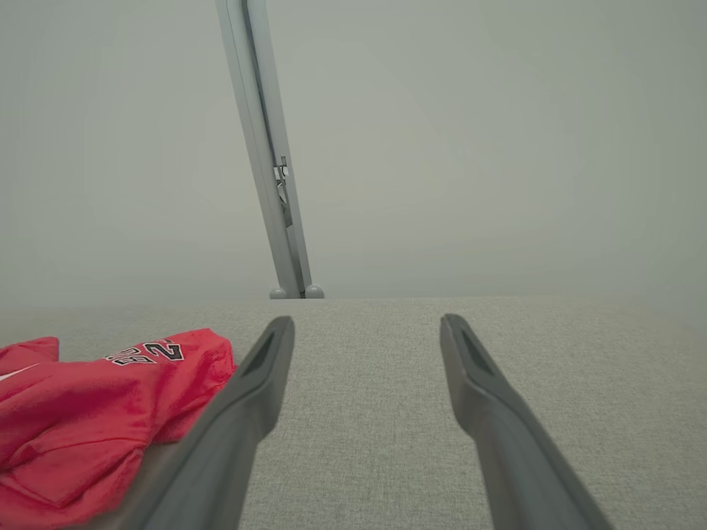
the garment seen at [62, 419] ↔ the spot at pixel [561, 79] distance (cm): 70.2
how much farther the spot at pixel [561, 79] is than the garment seen at [62, 419] (cm): 31.7
the spot at pixel [213, 249] depth value (cm): 76.3
the spot at pixel [396, 203] depth estimate (cm): 66.9
deeper of the spot at pixel [647, 26] and the spot at pixel [514, 437]: spot at pixel [647, 26]
